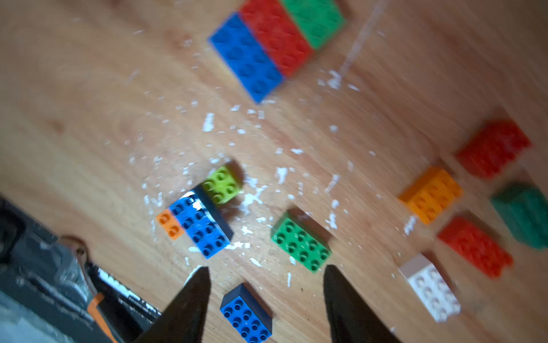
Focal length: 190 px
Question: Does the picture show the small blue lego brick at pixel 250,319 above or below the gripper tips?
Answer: In the picture, the small blue lego brick at pixel 250,319 is below the gripper tips.

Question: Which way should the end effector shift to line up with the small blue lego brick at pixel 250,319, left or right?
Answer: That's left.

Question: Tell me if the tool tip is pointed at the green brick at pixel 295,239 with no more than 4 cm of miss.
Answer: No.

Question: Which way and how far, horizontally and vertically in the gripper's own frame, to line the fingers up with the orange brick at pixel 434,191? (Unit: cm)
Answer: To center the orange brick at pixel 434,191 on the tool axis, the gripper moves 17.0 cm to the right and 2.1 cm down.

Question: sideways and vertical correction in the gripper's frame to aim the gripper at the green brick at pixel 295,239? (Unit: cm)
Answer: The sideways and vertical offset from the gripper's axis to the green brick at pixel 295,239 is 2.9 cm to the right and 7.3 cm down.

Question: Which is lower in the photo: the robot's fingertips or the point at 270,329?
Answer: In the photo, the point at 270,329 appears lower than the robot's fingertips.

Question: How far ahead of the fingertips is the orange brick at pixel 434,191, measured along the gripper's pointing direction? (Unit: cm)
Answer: Around 10.6 cm forward.

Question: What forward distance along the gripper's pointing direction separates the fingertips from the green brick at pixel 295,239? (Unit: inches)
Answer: 3.7 in from the fingertips.

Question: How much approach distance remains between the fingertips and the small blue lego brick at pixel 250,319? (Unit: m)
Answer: Around 0.068 m to go.

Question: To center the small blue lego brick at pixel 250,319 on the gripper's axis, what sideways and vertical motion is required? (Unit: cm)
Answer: It's 2.3 cm to the left and 16.7 cm down in the gripper's frame.

